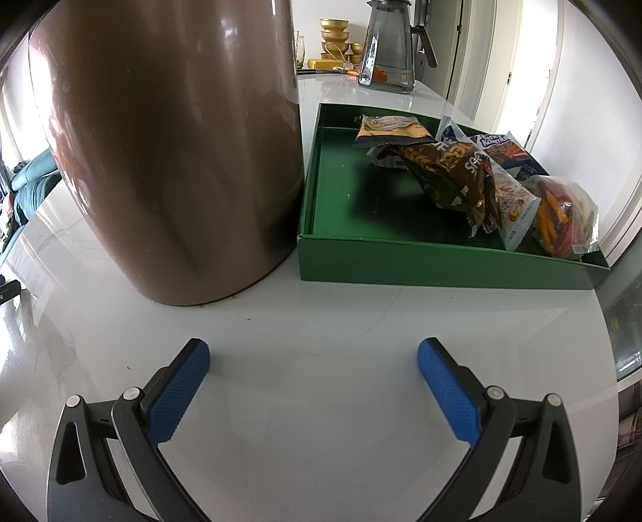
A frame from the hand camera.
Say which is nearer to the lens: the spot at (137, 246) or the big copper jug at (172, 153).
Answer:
big copper jug at (172, 153)
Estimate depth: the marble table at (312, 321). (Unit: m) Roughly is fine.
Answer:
0.12
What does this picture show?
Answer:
A robot gripper with blue pads is held over a glossy white surface with a large shiny brown container and a green tray of packaged snacks on it.
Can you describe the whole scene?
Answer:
Two dark gripper fingers with blue pads reach over a shiny white tabletop, where a big glossy brown container stands on the left beside a shallow green tray holding several packets. Farther back are a clear pitcher with a dark handle and a stack of gold-coloured bowls. Blue fabric is visible at the left edge, and there are white walls and a doorway in the background.
